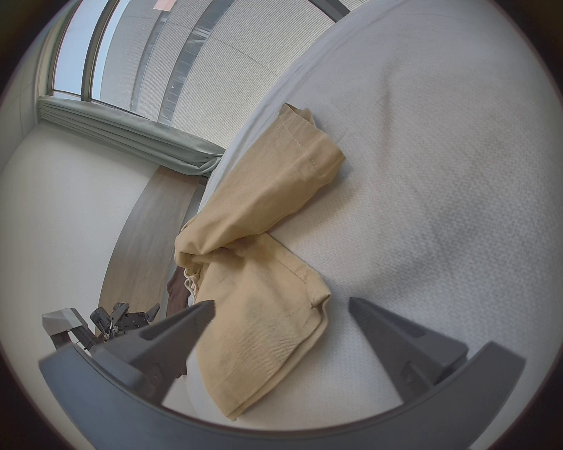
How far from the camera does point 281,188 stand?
0.352 ft

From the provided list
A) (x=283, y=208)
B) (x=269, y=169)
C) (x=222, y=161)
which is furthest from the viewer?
(x=222, y=161)

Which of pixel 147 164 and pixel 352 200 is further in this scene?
pixel 147 164

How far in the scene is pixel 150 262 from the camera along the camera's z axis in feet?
2.475

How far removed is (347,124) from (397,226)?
0.102 m

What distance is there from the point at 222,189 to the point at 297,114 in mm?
143

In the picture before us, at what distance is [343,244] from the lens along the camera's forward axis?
0.087 meters

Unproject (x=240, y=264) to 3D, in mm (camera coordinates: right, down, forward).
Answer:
(-44, 42, 154)

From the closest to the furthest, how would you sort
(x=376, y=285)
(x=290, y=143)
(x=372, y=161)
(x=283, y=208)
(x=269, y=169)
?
1. (x=376, y=285)
2. (x=372, y=161)
3. (x=283, y=208)
4. (x=290, y=143)
5. (x=269, y=169)

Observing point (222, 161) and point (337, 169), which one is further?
point (222, 161)

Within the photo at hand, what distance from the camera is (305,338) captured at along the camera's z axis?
0.076 metres

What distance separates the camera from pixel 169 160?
3.286 feet

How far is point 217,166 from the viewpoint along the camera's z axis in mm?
1152

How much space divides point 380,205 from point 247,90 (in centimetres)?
122.8

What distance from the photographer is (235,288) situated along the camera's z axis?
0.429 feet

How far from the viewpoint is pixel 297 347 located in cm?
7.7

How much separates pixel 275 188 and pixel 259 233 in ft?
0.201

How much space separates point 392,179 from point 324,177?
4.2cm

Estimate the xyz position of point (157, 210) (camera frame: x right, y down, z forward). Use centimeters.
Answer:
(-91.1, -10.6, 91.6)

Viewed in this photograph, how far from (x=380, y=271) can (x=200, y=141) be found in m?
1.389

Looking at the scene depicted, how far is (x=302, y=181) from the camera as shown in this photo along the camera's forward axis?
0.099m

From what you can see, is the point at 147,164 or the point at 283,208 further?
the point at 147,164

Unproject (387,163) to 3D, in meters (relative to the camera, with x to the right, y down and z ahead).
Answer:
(0.063, -0.037, 0.076)
